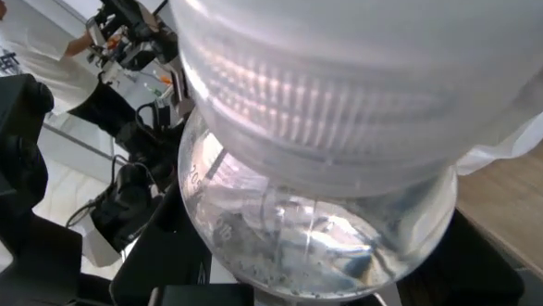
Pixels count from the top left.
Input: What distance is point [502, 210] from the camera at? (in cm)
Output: 49.6
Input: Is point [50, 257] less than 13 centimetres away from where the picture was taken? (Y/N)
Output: N
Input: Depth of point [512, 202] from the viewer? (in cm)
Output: 49.3
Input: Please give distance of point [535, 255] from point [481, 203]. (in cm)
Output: 9.9
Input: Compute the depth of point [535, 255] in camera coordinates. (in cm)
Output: 44.9
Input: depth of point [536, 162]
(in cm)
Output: 49.7
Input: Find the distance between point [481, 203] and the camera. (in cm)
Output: 51.8
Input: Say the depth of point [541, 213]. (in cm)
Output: 46.4
